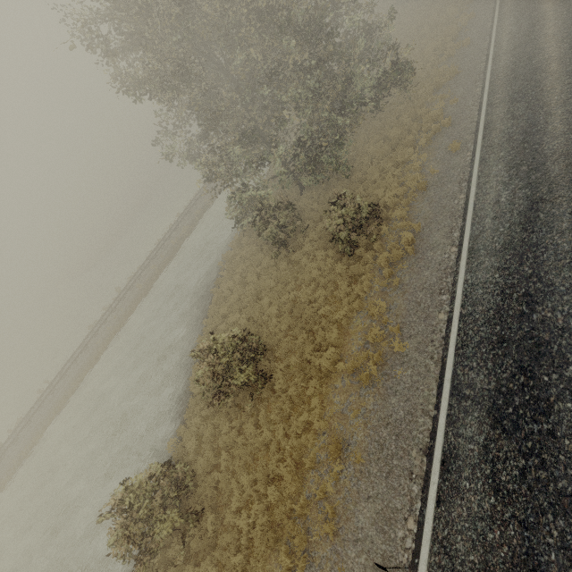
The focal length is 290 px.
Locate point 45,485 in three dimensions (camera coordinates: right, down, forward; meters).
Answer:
(-16.03, 13.29, 19.03)

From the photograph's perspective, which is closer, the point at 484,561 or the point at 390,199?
the point at 484,561

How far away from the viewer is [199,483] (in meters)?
11.1

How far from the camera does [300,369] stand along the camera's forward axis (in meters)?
12.0

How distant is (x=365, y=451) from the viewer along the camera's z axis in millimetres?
8586

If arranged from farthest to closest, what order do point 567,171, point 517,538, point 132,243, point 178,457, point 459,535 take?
point 132,243 → point 178,457 → point 567,171 → point 459,535 → point 517,538

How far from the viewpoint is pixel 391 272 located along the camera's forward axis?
11.9 m

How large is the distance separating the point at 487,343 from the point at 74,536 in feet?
68.1

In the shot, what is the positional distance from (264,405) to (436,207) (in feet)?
37.3

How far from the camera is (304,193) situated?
2100 cm

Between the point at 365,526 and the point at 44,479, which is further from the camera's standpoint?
the point at 44,479

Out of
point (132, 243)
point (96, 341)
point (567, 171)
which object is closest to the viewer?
point (567, 171)

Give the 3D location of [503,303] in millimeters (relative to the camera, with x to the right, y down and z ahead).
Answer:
(6527, 523, 8578)

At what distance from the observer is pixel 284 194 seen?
2283cm

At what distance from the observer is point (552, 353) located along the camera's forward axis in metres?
7.19

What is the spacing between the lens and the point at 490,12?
20859 mm

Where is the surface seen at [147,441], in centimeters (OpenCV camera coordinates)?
(-743, 834, 1539)

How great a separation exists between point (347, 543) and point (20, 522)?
2291 cm

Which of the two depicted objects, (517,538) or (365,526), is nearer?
(517,538)

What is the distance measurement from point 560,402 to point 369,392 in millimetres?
4713

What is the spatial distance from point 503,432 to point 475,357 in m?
1.96
